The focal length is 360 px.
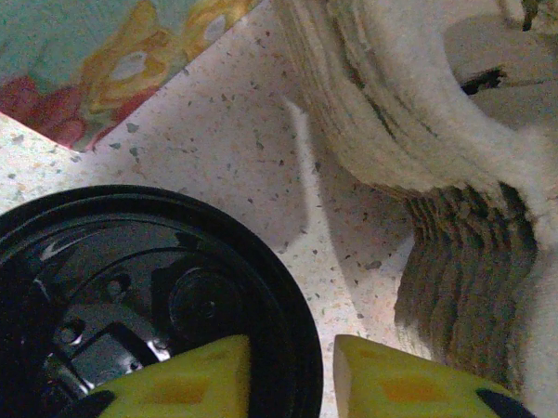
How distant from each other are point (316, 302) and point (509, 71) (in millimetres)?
104

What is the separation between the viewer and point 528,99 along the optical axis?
8.4 centimetres

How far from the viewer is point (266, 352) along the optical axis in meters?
0.087

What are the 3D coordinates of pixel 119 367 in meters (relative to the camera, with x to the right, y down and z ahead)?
(-0.041, 0.040, 0.092)

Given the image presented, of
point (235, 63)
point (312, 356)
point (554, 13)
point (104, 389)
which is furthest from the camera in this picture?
point (235, 63)

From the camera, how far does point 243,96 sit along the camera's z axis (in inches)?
5.68

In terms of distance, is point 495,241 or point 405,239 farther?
point 405,239

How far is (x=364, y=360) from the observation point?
7.3cm

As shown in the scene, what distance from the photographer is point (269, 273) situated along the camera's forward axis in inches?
3.37

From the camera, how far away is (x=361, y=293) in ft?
0.486

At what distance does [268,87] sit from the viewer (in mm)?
146

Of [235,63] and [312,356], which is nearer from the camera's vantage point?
[312,356]

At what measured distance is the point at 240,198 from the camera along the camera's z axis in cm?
14.2

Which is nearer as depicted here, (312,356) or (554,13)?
(312,356)

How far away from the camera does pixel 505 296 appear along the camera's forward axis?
0.070m

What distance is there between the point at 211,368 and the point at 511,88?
0.335 feet

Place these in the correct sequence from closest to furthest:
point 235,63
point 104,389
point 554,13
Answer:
point 104,389 → point 554,13 → point 235,63

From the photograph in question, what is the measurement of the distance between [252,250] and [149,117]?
0.081 metres

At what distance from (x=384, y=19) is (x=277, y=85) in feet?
0.286

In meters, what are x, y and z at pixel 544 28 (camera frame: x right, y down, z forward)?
(0.083, -0.056, 0.112)

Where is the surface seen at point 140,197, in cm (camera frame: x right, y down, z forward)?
(-3.0, -0.2, 7.8)

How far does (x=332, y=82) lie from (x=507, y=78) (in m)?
0.067

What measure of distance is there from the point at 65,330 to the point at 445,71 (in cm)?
10.2
